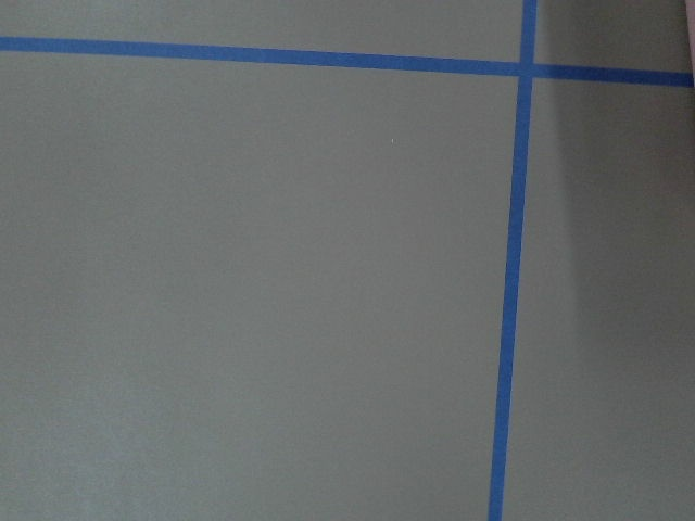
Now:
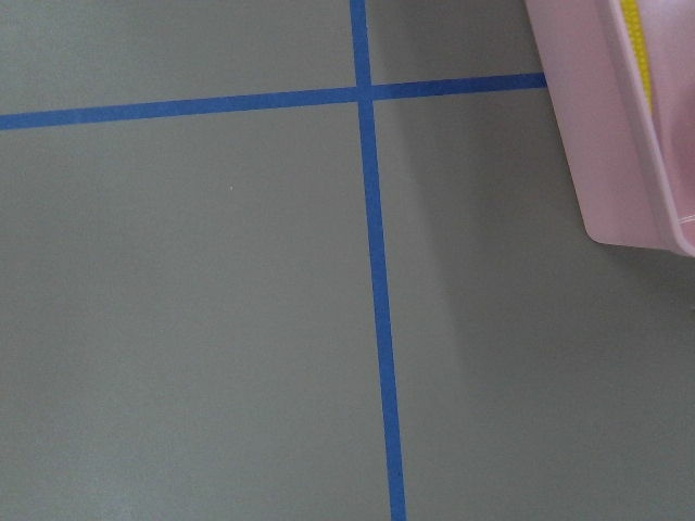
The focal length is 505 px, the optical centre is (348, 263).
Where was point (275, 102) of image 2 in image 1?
[443, 67]
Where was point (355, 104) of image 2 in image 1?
[516, 79]
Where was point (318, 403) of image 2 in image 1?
[442, 346]
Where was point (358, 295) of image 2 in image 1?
[493, 254]
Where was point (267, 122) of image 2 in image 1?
[433, 84]
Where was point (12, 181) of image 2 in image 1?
[193, 107]
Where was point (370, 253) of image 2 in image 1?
[509, 217]
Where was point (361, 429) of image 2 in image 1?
[477, 374]
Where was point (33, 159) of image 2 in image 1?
[215, 89]
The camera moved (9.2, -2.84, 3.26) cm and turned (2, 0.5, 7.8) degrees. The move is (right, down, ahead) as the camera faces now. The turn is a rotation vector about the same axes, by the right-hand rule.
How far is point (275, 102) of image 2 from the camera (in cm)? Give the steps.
Same point in image 1: (443, 67)
Lens distortion: small
Without the rotation = (443, 67) rotated by (-2, -0.5, -7.8) degrees = (411, 77)
Parallax in x = 411 - 275 = 136 px
Pixels from centre = 411 - 348 = 63 px
Depth = (focal length · move right - pixels from centre · move ahead) / parallax = (505 · 9.2 - 63 · 3.26) / 136 = (4646 - 205.38) / 136 = 4440.62 / 136 = 32.7 cm
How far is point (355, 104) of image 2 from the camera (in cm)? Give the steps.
Same point in image 1: (516, 79)
Lens distortion: small
Without the rotation = (516, 79) rotated by (-2, -0.5, -7.8) degrees = (484, 79)
Parallax in x = 484 - 355 = 129 px
Pixels from centre = 484 - 348 = 136 px
Depth = (focal length · move right - pixels from centre · move ahead) / parallax = (505 · 9.2 - 136 · 3.26) / 129 = (4646 - 443.36) / 129 = 4202.64 / 129 = 32.6 cm
